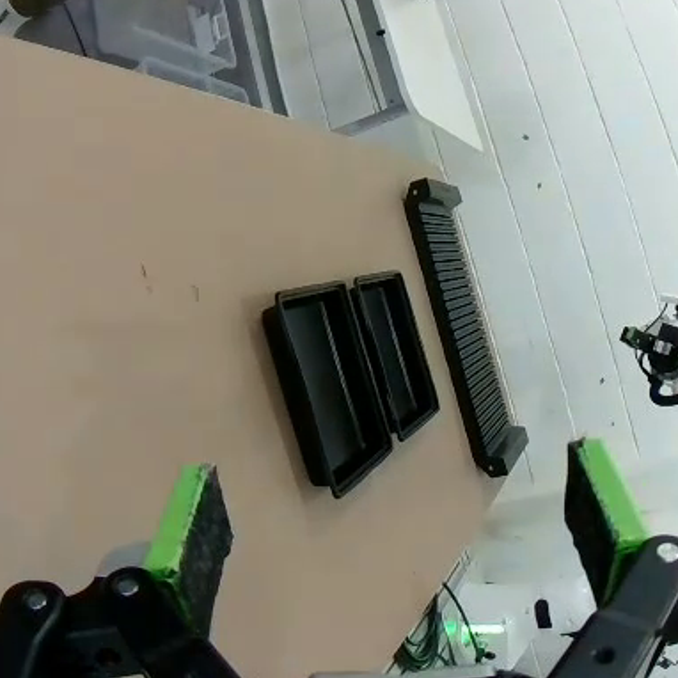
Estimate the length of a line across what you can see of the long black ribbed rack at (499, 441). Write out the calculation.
Actual span ≈ 47.5 cm
Edge pixels: (426, 180), (507, 472)
Apparent span = sqrt((507 - 426)^2 + (472 - 180)^2) = 303 px
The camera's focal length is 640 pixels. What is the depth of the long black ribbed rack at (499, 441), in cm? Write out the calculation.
Distance = focal length * actual span / apparent span = 640 * 47.5 / 303 = 100.3 cm
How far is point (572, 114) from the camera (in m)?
2.017
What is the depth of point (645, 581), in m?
0.088
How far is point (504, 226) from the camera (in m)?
2.119
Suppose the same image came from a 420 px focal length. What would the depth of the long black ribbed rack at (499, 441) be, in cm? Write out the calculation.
Distance = focal length * actual span / apparent span = 420 * 47.5 / 303 = 65.8 cm
